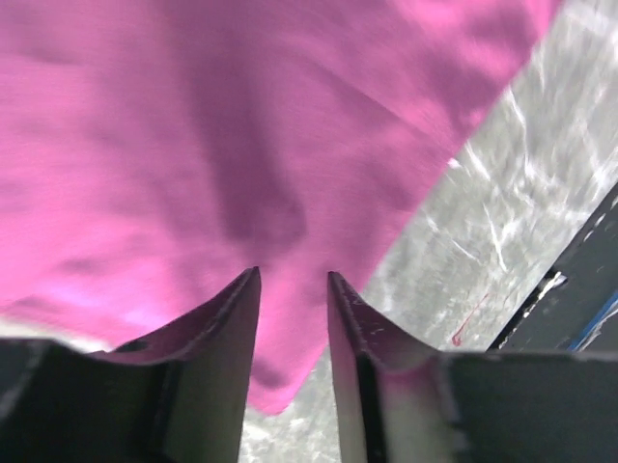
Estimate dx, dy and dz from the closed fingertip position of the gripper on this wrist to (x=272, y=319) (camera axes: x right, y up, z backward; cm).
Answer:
(-1.2, -2.7, -4.9)

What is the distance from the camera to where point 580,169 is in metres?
0.205

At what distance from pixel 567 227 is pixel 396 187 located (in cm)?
11.9

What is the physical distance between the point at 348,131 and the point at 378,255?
67 millimetres

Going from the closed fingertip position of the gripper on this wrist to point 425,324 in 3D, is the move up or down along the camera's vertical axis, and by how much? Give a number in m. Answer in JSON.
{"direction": "down", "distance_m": 0.037}

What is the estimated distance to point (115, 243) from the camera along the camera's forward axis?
0.161m

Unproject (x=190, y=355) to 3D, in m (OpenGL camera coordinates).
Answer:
(-0.021, -0.022, -0.067)

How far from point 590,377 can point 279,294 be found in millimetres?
166

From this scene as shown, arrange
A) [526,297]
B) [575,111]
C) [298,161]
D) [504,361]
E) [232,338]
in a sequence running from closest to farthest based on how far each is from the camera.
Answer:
[504,361], [232,338], [298,161], [575,111], [526,297]

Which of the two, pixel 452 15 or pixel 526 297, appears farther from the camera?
pixel 526 297

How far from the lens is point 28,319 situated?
0.546ft

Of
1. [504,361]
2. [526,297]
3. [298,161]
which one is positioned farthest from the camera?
[526,297]

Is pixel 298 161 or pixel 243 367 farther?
pixel 298 161

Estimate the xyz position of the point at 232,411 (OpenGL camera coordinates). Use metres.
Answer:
(-0.019, -0.044, -0.093)

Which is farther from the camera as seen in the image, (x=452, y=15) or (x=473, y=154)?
(x=473, y=154)

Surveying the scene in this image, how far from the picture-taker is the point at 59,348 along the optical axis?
0.035 metres

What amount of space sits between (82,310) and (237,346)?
11.2cm

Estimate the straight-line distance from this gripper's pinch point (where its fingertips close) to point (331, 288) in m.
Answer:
0.029

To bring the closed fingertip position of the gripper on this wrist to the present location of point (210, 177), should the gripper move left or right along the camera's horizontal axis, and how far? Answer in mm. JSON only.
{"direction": "left", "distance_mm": 35}

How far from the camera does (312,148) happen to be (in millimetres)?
164

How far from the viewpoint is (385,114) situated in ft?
0.541

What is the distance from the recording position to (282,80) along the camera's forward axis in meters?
0.149

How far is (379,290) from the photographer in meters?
0.208

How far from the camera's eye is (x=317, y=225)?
18.1 centimetres

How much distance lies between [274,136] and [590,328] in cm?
26.1

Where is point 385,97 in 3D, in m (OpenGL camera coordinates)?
(0.034, 0.058, -0.162)
